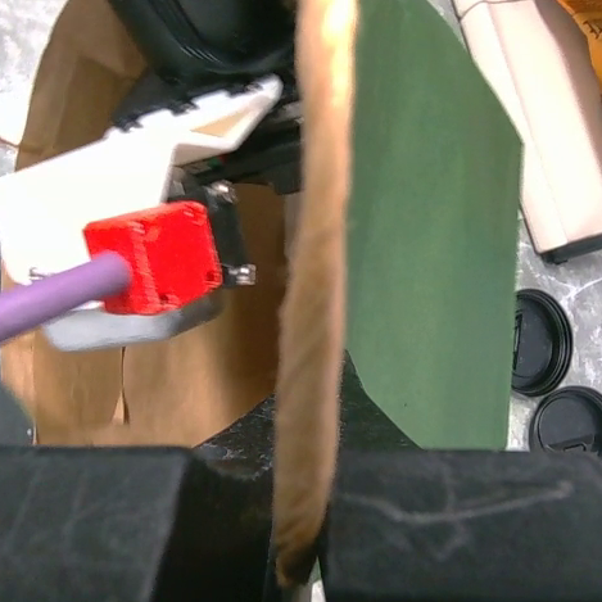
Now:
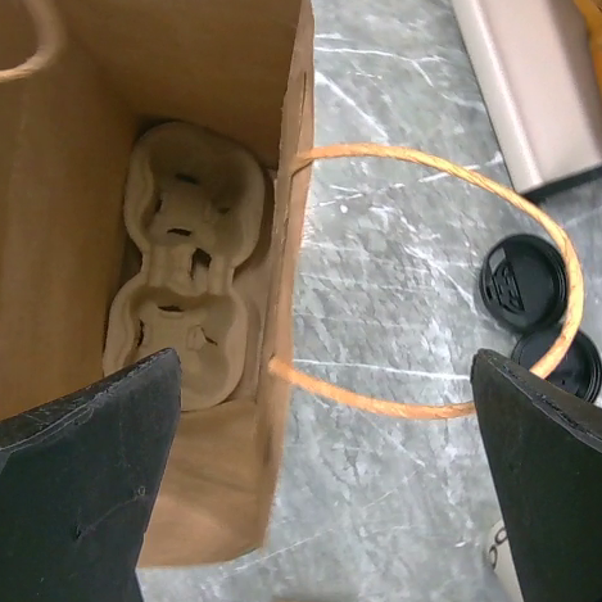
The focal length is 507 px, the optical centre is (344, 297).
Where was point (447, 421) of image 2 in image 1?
hidden
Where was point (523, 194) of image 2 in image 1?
[543, 254]
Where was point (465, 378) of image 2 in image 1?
hidden
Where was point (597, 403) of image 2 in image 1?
out of view
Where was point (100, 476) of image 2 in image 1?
on the gripper
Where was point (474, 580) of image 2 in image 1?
out of view
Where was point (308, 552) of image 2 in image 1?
out of view
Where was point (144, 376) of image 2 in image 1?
on the gripper
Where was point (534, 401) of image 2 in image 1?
on the gripper
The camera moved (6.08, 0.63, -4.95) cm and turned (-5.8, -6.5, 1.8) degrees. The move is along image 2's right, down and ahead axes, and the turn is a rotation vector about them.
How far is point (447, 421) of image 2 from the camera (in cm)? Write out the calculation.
In image 1: hidden, so can't triangulate
Depth by eye ≈ 46.9 cm
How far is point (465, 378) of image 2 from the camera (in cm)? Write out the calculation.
In image 1: hidden, so can't triangulate
Depth by eye ≈ 47.3 cm
